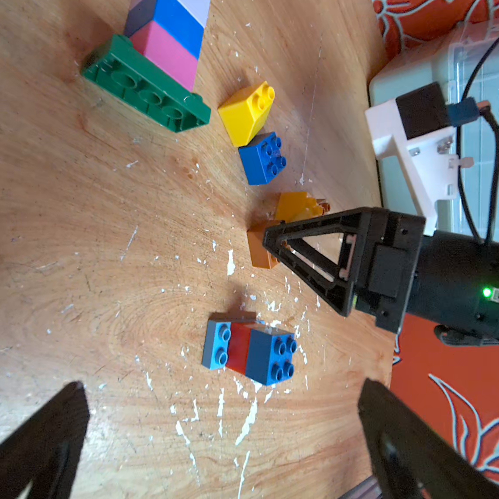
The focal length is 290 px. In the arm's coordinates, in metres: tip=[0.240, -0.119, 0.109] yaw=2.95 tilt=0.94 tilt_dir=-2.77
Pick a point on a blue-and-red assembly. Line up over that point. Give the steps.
Blue-and-red assembly: at (250, 350)
Where the gripper would land: (89, 327)
Offset right in the image ≈ 0.095 m
Offset up in the image ≈ -0.032 m
Image right, in the arm's axes = (cos(yaw), sin(yaw)) = (cos(2.95), sin(2.95)) = (-0.982, 0.190)
Image up, in the arm's axes = (-sin(yaw), cos(yaw)) = (-0.190, -0.982)
Move = offset right * image right + offset up * image up = 0.095 * (-0.982, 0.190) + (-0.032) * (-0.190, -0.982) = (-0.087, 0.049) m
Target = tip + move = (0.240, -0.119) + (-0.087, 0.049) = (0.153, -0.070) m
Length of the move = sqrt((-0.087)^2 + 0.049^2) = 0.100 m
Lined up to begin with (within 0.02 m)? 0.100 >= 0.02, so no
